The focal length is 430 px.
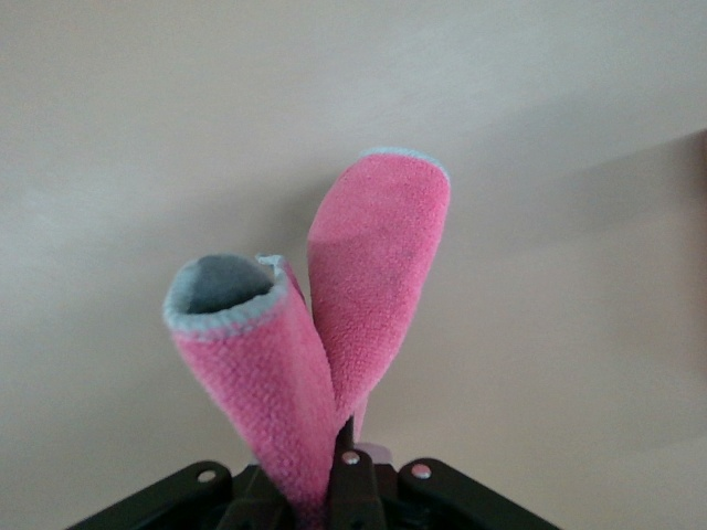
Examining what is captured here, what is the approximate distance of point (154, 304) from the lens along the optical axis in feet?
1.434

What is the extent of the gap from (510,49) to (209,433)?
49.3 centimetres

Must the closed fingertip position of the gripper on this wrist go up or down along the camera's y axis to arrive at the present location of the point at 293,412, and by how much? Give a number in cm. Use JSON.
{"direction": "up", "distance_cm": 2.5}

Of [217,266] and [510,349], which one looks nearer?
[217,266]

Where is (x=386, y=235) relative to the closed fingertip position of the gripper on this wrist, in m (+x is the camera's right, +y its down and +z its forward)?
(0.023, -0.072, 0.007)

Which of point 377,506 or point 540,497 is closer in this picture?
point 377,506

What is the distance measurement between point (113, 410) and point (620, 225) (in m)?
0.565

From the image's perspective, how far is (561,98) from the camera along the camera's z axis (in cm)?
37.6

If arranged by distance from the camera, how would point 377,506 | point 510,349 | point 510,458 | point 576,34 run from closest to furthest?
point 377,506 < point 576,34 < point 510,349 < point 510,458

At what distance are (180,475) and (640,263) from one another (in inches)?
17.74

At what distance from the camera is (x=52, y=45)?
0.372 metres

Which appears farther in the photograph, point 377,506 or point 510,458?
point 510,458

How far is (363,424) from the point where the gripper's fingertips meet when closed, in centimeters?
32.8

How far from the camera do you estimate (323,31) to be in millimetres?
365

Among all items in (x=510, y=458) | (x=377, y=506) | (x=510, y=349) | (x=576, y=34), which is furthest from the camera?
(x=510, y=458)

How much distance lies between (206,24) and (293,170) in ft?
0.467

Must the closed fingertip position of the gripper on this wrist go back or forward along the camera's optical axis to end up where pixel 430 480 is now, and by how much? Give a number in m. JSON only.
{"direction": "back", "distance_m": 0.059}

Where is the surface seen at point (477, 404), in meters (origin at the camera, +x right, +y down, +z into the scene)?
(0.132, 0.150, 0.462)

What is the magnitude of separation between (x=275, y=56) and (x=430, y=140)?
15.5 centimetres

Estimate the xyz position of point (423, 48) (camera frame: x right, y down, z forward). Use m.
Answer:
(0.058, -0.189, 0.367)

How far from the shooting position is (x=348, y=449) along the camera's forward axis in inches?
4.84

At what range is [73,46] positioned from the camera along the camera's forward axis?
1.219ft

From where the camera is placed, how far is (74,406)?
47.3cm

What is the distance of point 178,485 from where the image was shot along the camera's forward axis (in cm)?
10.5

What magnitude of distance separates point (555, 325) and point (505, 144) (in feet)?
0.626

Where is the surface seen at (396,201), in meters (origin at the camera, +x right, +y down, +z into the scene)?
(0.017, -0.028, 0.182)

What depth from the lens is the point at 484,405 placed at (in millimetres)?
462
